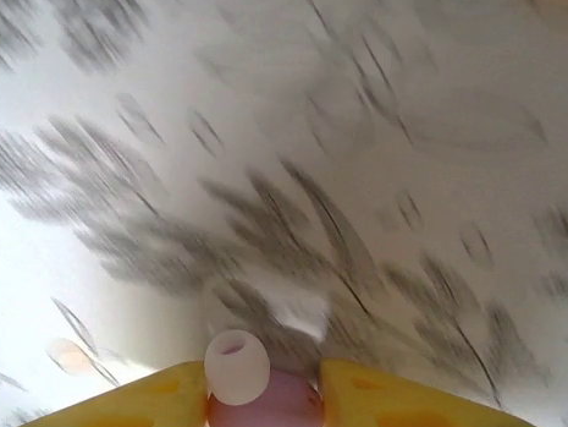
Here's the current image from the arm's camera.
What distance is the table seen at (48,91) from the camera at in inches? Tell me briefly.
Close to 2.8 in.
Please tell me the depth of the point at (290,60) as seen from the camera. Report lengths in inches. Tell me briefly.
2.7 in, roughly.
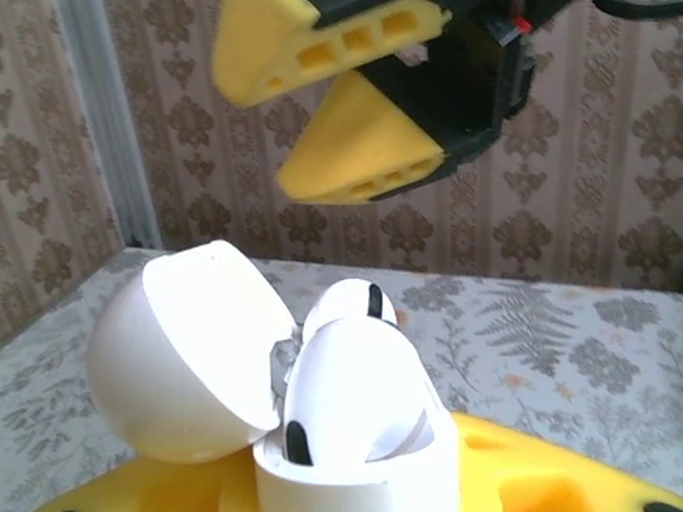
What distance is the point at (383,249) from the camera at in inches? Tell me briefly.
Close to 31.2 in.
Please tell me the depth of the point at (542,479) as seen from the camera. Report lengths in inches. Tell me briefly.
2.7 in, roughly.
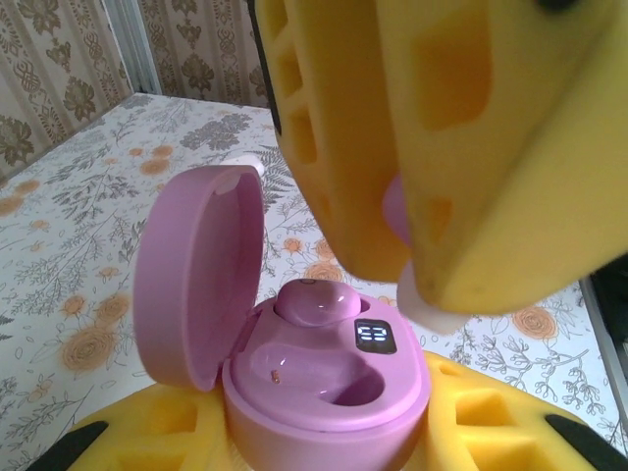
What distance is the point at (160,87) from the camera at in inches? Tell me briefly.
Close to 30.2 in.
Please tell me the depth of the glossy pink charging case seen at (324,378) as seen from the camera. Report lengths in inches. Tell me briefly.
2.8 in, roughly.
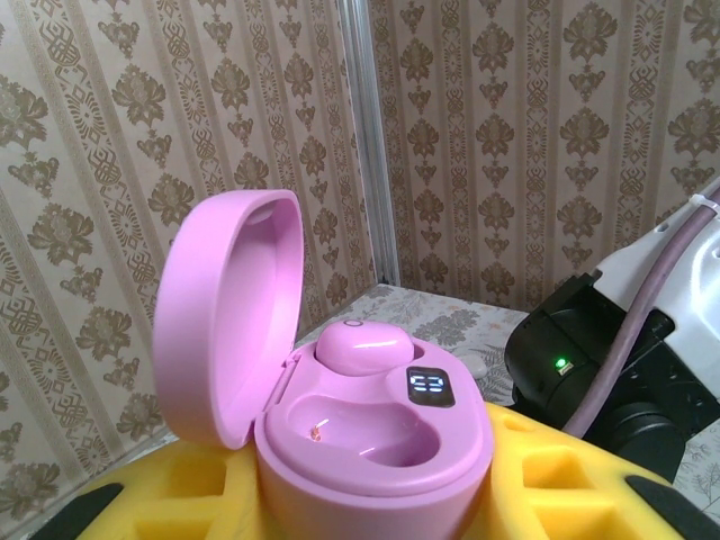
What distance is the pink charging case seen at (370,432) from the camera at in inches? Tell me briefly.
Close to 3.0 in.
Please tell me the depth of the lit display seen at (431,387) as seen from the camera. Report lengths in inches. Tell me briefly.
3.2 in, roughly.
